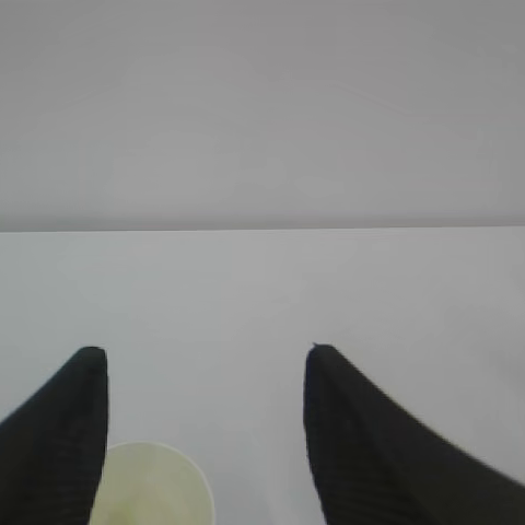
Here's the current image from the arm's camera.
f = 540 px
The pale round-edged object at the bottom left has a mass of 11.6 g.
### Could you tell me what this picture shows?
Two dark gripper fingers reach over a plain, light grey surface, with a pale, round-edged object partly visible near the bottom left and a grey wall behind.

### what in-plane offset gets the end effector aligned with the point seen at 148,486 in the wrist cam view
Reply in plain English.
Roughly 1.1 inches left and 5.5 inches down.

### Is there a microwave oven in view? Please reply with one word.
No

### How much further along its pointing direction must the tool tip go to reach the level of the point seen at 148,486? Reply in plain English.
4.4 inches forward.

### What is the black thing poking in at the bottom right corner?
A gripper finger

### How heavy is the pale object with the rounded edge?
Its mass is 11.6 g.

